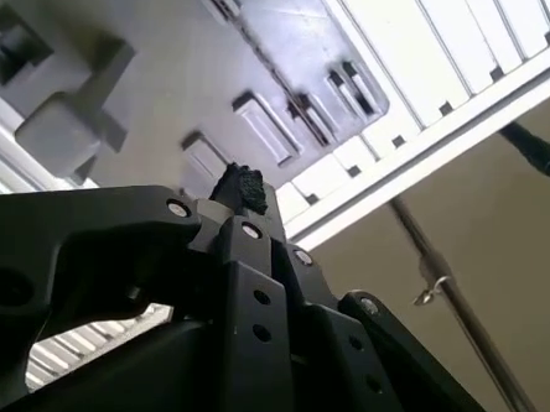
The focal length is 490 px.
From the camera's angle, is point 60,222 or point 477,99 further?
point 477,99

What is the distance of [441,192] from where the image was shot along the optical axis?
1.336 m

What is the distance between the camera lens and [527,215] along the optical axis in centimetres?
140.4

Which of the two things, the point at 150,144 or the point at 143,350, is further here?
the point at 150,144

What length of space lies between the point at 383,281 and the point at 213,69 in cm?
126.9

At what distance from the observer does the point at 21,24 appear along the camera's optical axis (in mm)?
297

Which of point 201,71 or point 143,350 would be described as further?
point 201,71

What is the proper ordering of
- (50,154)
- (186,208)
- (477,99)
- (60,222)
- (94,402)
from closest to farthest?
(94,402)
(60,222)
(186,208)
(50,154)
(477,99)

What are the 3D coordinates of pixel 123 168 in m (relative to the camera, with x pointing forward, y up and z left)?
(0.361, 0.028, 0.114)

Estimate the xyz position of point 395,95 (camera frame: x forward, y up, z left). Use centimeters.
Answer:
(36.2, 7.9, -8.6)

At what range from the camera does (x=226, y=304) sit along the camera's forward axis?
0.085 m

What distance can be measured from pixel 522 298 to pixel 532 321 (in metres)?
0.116

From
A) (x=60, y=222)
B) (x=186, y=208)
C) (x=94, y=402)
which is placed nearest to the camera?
(x=94, y=402)

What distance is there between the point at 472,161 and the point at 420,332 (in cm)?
63.6

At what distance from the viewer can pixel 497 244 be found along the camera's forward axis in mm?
1449

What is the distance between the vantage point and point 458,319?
517 mm

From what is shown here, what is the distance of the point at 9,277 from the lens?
0.224ft

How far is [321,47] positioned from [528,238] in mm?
1322

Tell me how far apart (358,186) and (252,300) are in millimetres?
320

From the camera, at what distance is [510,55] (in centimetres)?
35.4

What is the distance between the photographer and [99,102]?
0.229 meters

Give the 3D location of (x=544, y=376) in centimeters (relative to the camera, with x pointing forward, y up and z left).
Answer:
(178.5, -60.1, -94.2)

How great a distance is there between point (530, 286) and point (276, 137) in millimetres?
1452
